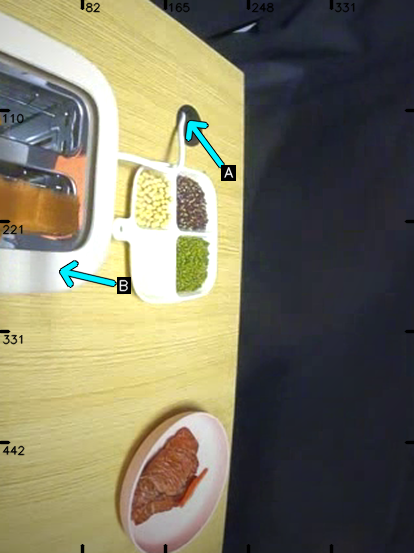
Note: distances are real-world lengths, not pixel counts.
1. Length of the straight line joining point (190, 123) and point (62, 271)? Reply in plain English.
Between point (190, 123) and point (62, 271), the distance is 38.7 cm.
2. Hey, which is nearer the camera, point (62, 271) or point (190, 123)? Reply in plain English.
Comparing point (62, 271) and point (190, 123), the smaller distance from the camera belongs to point (62, 271).
